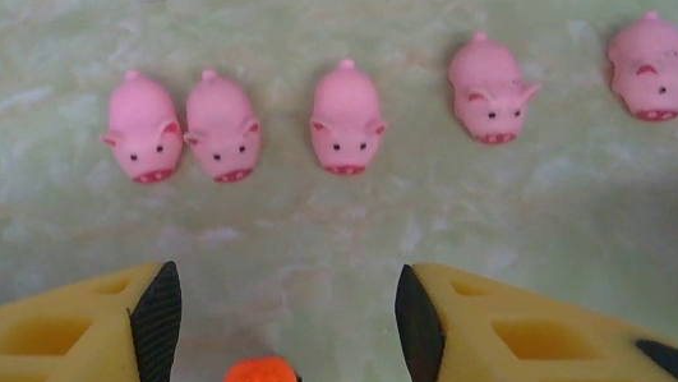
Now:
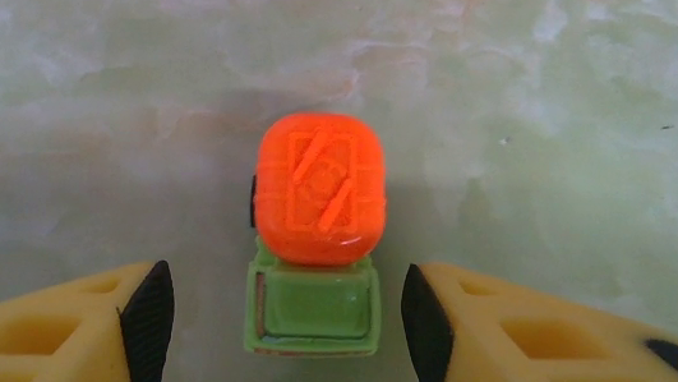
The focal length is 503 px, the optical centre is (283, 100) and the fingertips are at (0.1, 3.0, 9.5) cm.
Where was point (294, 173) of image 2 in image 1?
out of view
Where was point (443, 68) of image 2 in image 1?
[342, 281]
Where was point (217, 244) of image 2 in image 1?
out of view
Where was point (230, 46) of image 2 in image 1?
[198, 282]
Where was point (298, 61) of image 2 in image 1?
[245, 289]
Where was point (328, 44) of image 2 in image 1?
[264, 272]
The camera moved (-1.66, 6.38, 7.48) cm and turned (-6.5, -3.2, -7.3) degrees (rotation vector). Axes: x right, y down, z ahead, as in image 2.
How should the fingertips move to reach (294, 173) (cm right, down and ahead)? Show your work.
Match in image 1: out of view, so can't triangulate
Depth ≈ 9.4 cm
Right of the camera = (x - centre x) × depth / focal length = (294 - 283) × 9.4 / 503 = 0.2 cm
Down from the camera = (y - centre y) × depth / focal length = (173 - 100) × 9.4 / 503 = 1.4 cm
Offset = (right, down, depth) - fingertips = (0.2, 1.4, 9.4) - (0.1, 3.0, 9.5) = (0.1, -1.6, -0.1) cm
Would the fingertips close on that exact spot? maybe
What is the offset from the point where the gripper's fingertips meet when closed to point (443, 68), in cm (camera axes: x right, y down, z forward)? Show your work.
Match in image 1: (342, 281)
Lens distortion: small
Corrected for the turn = (342, 281) rotated by (6.5, 3.2, 7.3) degrees = (349, 227)
Disparity in y = 227 - 68 = 159 px
Pixels from centre = 227 - 100 = 127 px
Depth = (focal length × move down - pixels from centre × move ahead) / disparity = (503 × 6.38 - 127 × 7.48) / 159 = (3209.14 - 949.96) / 159 = 2259.18 / 159 = 14.2 cm
Right of the camera = (x - centre x) × depth / focal length = (443 - 283) × 14.2 / 503 = 4.5 cm
Down from the camera = (y - centre y) × depth / focal length = (68 - 100) × 14.2 / 503 = -0.9 cm
Offset = (right, down, depth) - fingertips = (4.5, -0.9, 14.2) - (0.1, 3.0, 9.5) = (4.4, -3.9, 4.7) cm
Would the fingertips close on that exact spot? no
